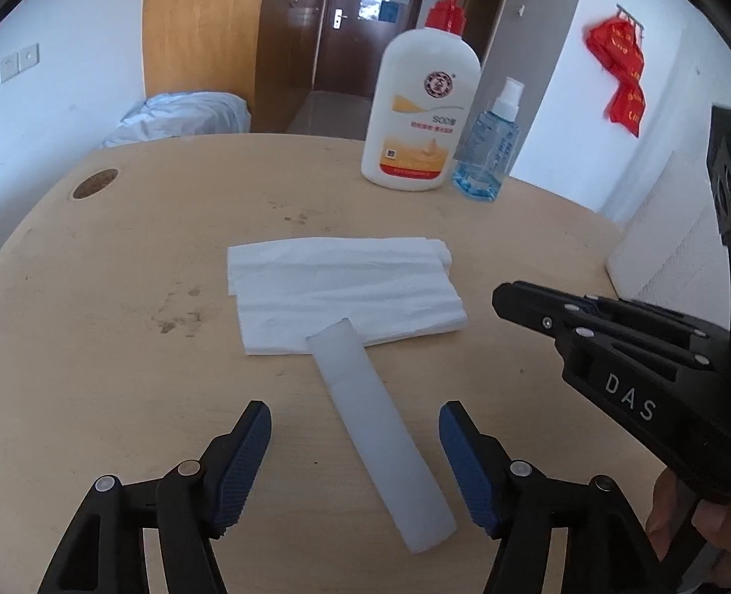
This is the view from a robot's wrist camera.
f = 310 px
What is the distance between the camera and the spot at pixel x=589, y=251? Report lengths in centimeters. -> 28.6
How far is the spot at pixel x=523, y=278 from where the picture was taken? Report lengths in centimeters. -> 21.9
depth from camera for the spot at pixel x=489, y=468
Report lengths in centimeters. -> 7.1
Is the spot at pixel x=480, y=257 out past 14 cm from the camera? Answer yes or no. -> yes
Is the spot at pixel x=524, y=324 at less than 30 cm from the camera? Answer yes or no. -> yes
